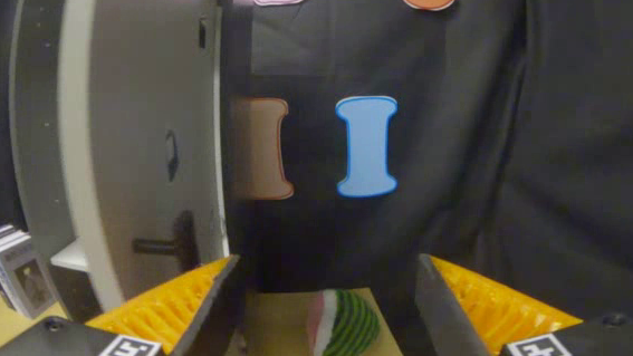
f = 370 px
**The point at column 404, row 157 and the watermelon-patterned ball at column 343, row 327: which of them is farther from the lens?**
The point at column 404, row 157 is further away.

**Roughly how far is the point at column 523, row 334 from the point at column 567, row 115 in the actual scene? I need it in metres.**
roughly 0.822 m

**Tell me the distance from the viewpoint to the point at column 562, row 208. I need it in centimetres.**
Roughly 72.5 cm.

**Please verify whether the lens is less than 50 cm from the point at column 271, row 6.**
No

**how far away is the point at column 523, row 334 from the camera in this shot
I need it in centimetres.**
I'd say 8.9 cm.

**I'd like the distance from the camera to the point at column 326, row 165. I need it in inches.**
Maybe 37.8 in.

